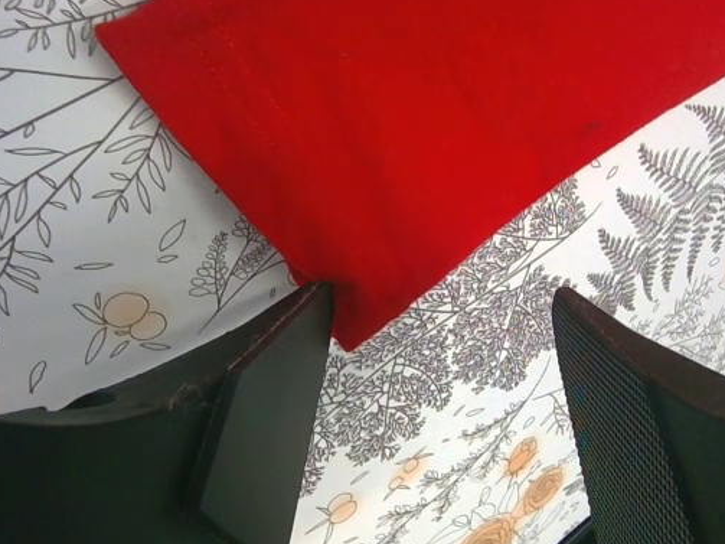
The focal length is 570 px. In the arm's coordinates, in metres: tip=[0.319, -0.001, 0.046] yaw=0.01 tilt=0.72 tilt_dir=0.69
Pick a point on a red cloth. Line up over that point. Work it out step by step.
Red cloth: pixel (385, 71)
Where the gripper would land: (392, 260)
Error right in the image ≈ 0.002 m
Error up in the image ≈ 0.054 m
Image right, in the arm's axes = (cos(yaw), sin(yaw)) = (cos(0.01), sin(0.01)) = (1.000, 0.010)
Image up, in the arm's axes = (-sin(yaw), cos(yaw)) = (-0.010, 1.000)
Move = error right × image right + error up × image up = 0.002 × (1.000, 0.010) + 0.054 × (-0.010, 1.000) = (0.001, 0.054) m
Target = tip + move = (0.319, -0.001) + (0.001, 0.054) = (0.320, 0.053) m
Distance to move = √(0.001² + 0.054²) = 0.054 m
Already lined up (within 0.02 m)? 0.054 ≥ 0.02, so no
